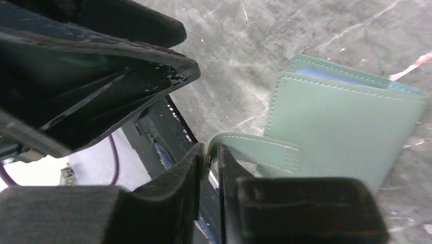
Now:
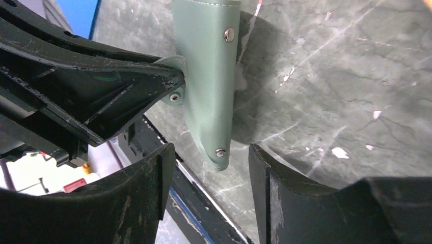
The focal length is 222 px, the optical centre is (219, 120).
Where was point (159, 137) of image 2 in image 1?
[185, 130]
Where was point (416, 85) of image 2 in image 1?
out of view
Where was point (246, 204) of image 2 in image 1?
hidden
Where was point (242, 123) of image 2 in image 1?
hidden
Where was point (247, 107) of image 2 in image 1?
hidden
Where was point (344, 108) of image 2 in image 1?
out of view
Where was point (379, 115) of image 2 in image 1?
out of view
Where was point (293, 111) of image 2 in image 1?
[394, 176]
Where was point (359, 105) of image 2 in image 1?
out of view
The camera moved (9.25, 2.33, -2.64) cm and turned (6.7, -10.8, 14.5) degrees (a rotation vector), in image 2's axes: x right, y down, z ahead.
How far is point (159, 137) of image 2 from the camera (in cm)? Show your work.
Match in image 1: (185, 130)
Lens distortion: small
With the camera's turn undone = (185, 130) rotated by (-6.7, 10.8, -14.5) degrees = (233, 159)
Disparity in x = 233 - 159 = 74 px
Pixels from centre = 233 - 219 = 14 px
Depth = (focal length * move right - pixels from centre * move ahead) / disparity = (222 * 9.25 - 14 * (-2.64)) / 74 = (2053.5 - (-36.96)) / 74 = 2090.46 / 74 = 28.2 cm
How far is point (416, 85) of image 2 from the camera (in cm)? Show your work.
Match in image 1: out of view, so can't triangulate
Depth ≈ 9.0 cm
